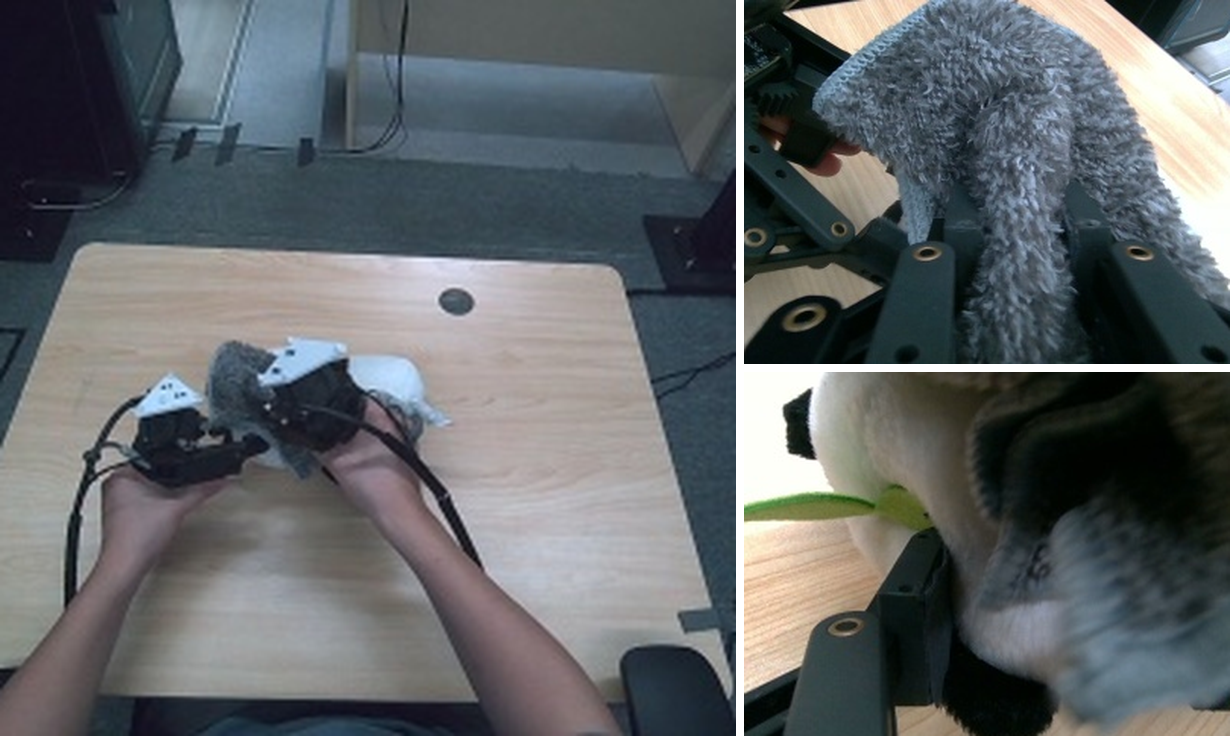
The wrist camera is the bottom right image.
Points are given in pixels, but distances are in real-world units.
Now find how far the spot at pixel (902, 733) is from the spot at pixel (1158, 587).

~10.3 centimetres

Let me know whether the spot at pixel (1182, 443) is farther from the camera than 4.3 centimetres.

Yes

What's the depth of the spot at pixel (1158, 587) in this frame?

~7.2 centimetres

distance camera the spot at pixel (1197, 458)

~6.3 centimetres

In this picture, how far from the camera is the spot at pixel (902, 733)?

~13.7 centimetres

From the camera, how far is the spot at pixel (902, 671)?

~8.0 centimetres

